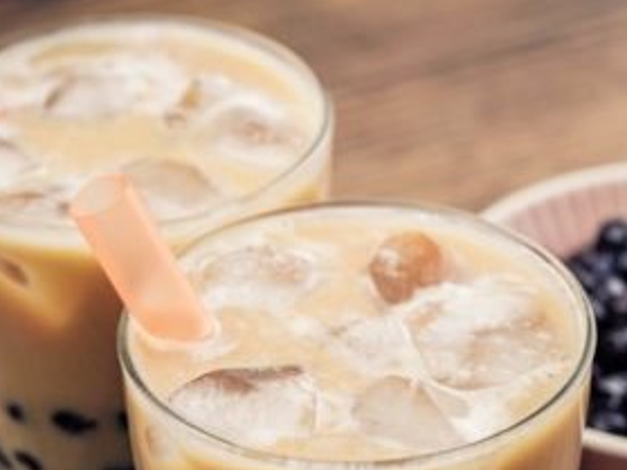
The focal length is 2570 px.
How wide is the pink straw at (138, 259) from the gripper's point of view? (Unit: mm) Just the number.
12
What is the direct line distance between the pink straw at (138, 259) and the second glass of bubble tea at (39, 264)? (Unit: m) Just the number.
0.044
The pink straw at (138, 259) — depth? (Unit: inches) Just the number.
17.8
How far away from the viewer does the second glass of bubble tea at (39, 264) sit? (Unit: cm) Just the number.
48.8
